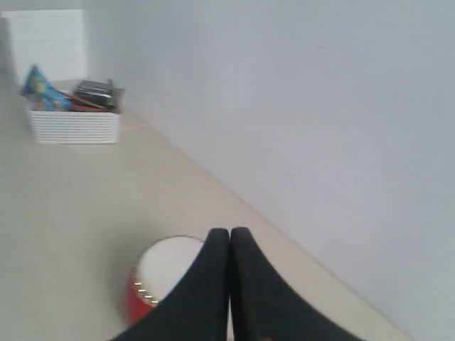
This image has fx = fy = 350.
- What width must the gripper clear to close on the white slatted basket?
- 8.8 cm
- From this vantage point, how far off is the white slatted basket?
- 87.8 cm
